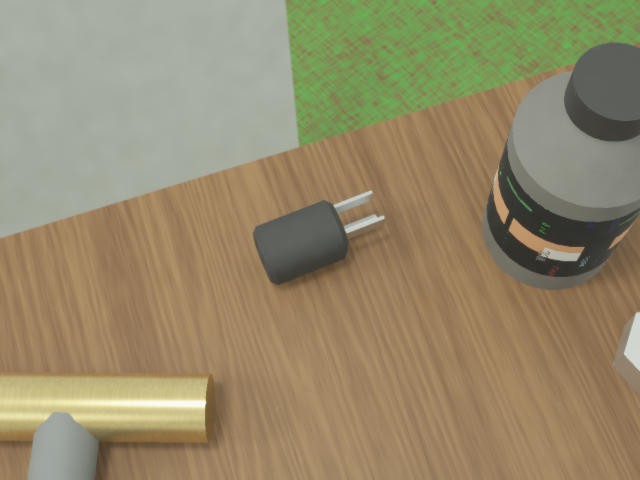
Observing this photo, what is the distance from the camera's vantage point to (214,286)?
388 mm

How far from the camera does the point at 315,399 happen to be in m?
0.367

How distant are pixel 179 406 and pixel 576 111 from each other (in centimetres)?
17.8

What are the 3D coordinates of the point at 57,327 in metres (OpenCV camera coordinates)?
(-0.111, 0.037, 0.382)

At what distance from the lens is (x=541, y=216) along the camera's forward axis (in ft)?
1.081

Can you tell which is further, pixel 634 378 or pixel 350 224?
pixel 350 224

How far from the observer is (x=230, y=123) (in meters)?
0.871

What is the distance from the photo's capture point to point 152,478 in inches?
14.00

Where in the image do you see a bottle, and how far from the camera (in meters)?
(569, 172), 0.307 meters

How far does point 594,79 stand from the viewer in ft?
0.953

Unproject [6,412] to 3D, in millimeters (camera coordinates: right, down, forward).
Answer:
(-119, 65, 342)

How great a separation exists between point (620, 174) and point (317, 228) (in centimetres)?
12.2

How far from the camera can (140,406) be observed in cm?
34.1

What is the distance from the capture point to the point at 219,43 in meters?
0.761

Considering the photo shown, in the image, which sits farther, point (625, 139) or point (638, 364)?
point (638, 364)

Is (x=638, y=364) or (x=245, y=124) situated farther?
(x=245, y=124)

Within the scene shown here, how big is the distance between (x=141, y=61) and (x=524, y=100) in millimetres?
445

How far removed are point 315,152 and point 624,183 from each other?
152 millimetres
